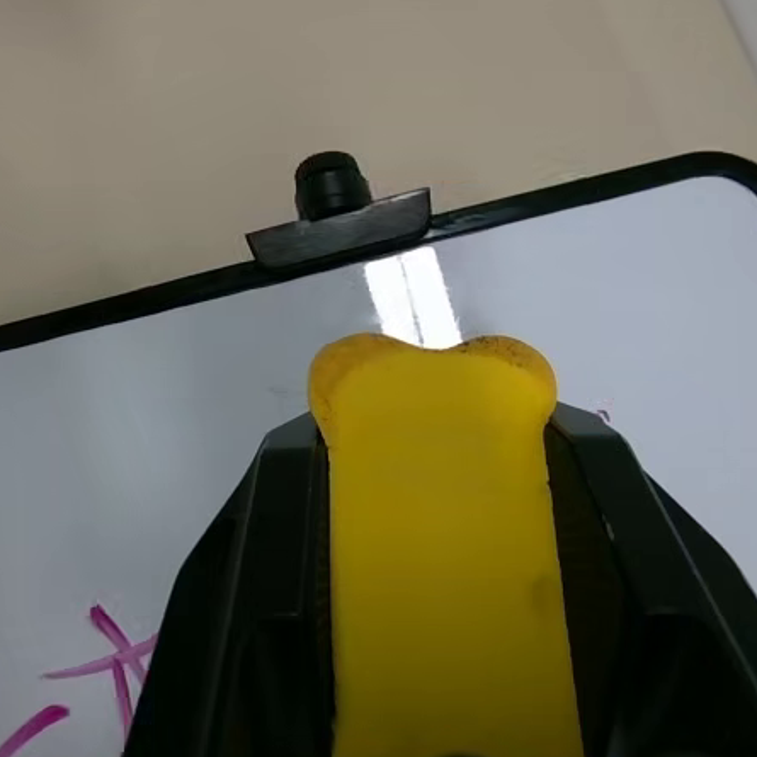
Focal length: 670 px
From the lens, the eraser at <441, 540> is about 7.4 centimeters away.
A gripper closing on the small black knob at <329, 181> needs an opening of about 1.2 centimeters.
